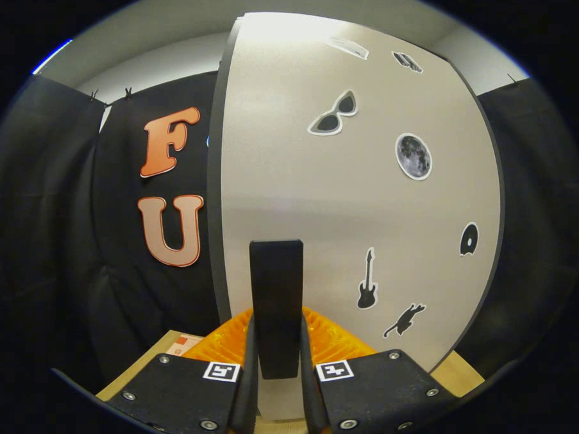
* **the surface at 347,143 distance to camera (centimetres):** 14
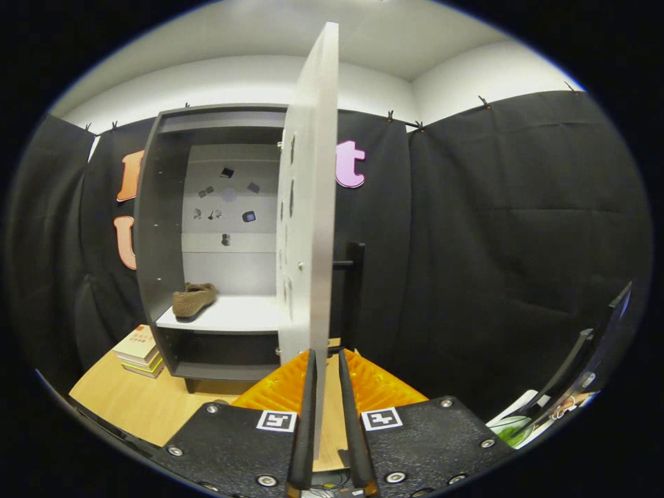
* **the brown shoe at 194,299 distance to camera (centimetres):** 47
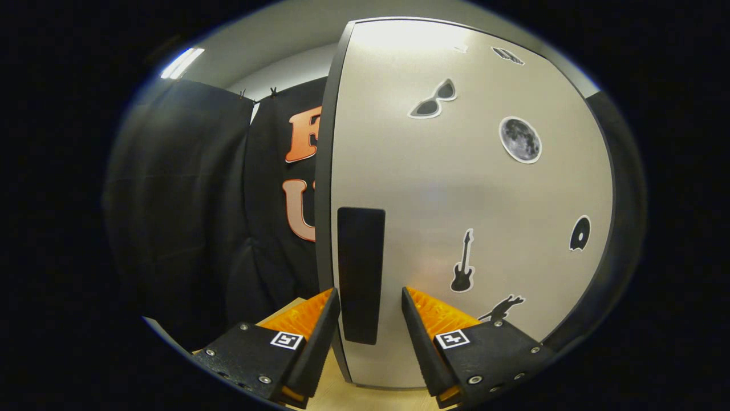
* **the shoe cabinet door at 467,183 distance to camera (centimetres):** 12
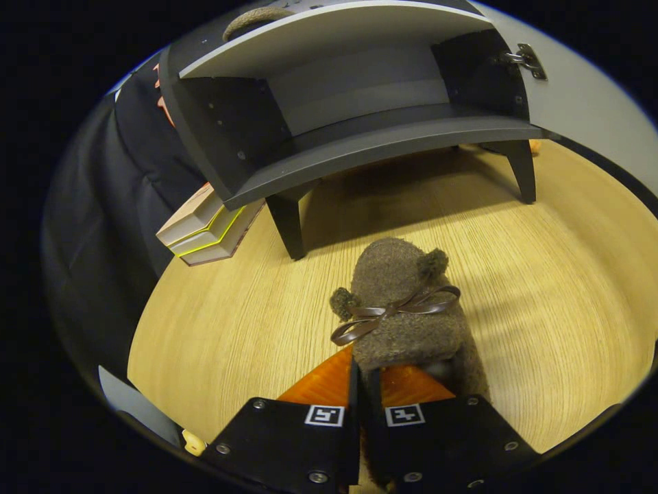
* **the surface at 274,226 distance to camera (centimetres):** 39
